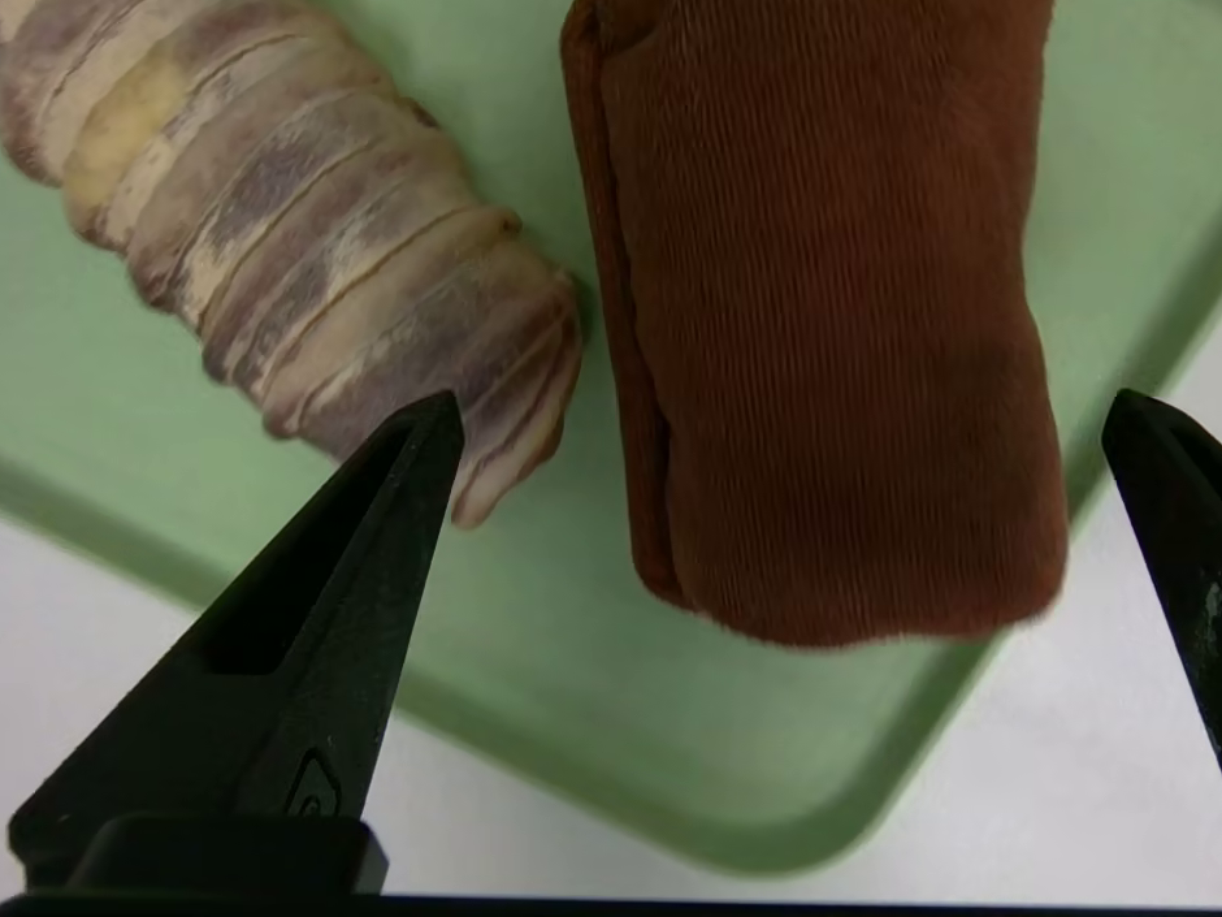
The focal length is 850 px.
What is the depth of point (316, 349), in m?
0.154
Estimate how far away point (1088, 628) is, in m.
0.202
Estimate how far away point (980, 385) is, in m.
0.128
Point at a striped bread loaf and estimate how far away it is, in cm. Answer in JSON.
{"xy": [260, 202], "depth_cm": 14.7}
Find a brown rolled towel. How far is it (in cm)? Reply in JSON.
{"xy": [830, 305], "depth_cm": 12.6}
